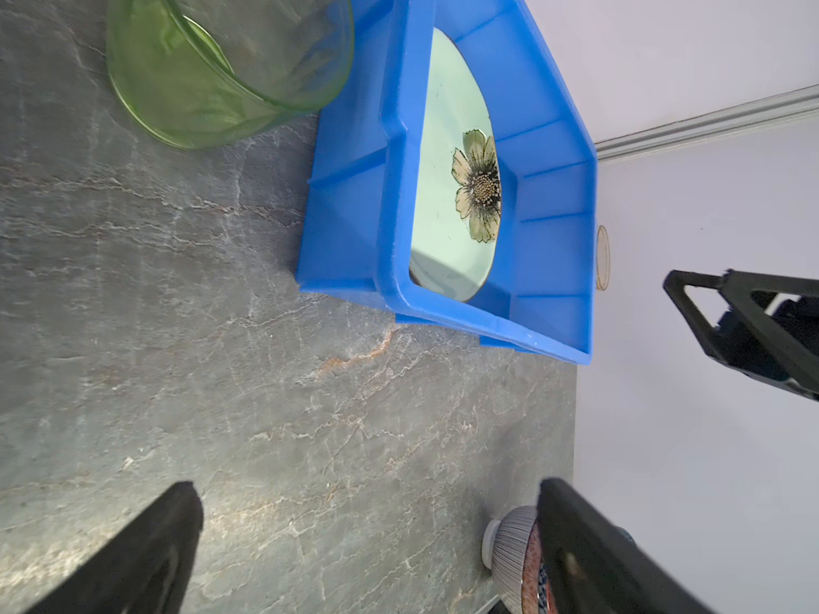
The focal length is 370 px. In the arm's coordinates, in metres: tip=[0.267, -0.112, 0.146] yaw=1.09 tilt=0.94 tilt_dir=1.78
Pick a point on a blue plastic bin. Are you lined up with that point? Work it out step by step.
Blue plastic bin: at (530, 312)
Going straight down, the gripper lands at: (164, 417)
Offset right in the image ~ 0.410 m
Offset up in the image ~ 0.058 m
Image right, in the arm's axes = (cos(yaw), sin(yaw)) = (cos(1.09), sin(1.09)) = (0.462, 0.887)
Image up, in the arm's axes = (-sin(yaw), cos(yaw)) = (-0.887, 0.462)
Move = offset right * image right + offset up * image up = 0.410 * (0.462, 0.887) + 0.058 * (-0.887, 0.462) = (0.138, 0.390) m
Target = tip + move = (0.267, -0.112) + (0.138, 0.390) = (0.405, 0.278) m
Distance to move = sqrt(0.138**2 + 0.390**2) = 0.414 m
Lined up (within 0.02 m)? 0.414 >= 0.02, so no
